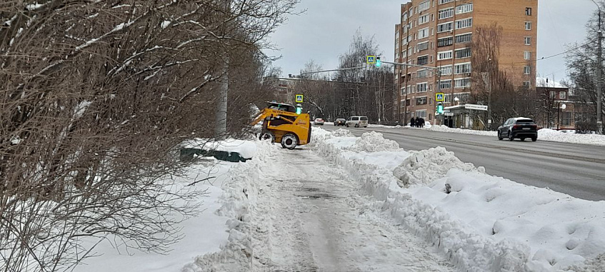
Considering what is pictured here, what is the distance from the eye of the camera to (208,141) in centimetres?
1043

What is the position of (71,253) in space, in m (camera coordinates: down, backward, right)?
(1.04, -4.74, -2.03)

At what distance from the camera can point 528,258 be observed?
560 centimetres

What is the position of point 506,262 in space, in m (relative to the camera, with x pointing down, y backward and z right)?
(1.32, -5.61, 2.12)

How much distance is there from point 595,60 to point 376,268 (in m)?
49.0

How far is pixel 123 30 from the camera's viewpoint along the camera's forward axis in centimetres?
622

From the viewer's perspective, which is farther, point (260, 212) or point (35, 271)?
point (260, 212)

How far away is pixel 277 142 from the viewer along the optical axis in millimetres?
26000

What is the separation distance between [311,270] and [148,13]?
356 centimetres

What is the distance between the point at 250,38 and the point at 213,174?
9.64ft

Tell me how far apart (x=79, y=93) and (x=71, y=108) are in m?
0.66

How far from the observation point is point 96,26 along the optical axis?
6.31m

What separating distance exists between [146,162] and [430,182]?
21.0ft

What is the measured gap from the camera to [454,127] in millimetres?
72625

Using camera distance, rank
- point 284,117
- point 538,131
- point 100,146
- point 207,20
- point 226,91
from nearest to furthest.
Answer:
point 100,146, point 207,20, point 226,91, point 284,117, point 538,131

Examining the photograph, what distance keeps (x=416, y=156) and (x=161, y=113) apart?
648 centimetres

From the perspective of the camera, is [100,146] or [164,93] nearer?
[100,146]

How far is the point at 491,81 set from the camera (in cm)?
6844

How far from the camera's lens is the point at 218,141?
1278 centimetres

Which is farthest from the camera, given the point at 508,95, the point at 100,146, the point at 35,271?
the point at 508,95

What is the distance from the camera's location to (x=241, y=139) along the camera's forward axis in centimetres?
2012

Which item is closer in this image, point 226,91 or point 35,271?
point 35,271

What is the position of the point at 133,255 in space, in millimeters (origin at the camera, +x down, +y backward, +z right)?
(1198, -5371, -1683)
